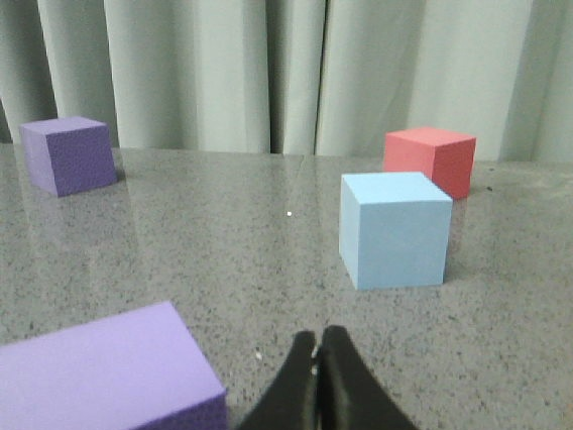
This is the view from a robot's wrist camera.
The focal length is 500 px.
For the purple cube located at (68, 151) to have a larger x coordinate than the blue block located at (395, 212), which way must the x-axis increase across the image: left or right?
left
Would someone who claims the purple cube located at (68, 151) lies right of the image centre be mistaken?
yes
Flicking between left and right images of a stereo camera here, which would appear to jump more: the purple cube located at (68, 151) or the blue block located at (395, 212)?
the blue block
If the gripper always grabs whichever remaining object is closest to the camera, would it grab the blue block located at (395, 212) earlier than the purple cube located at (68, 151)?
yes
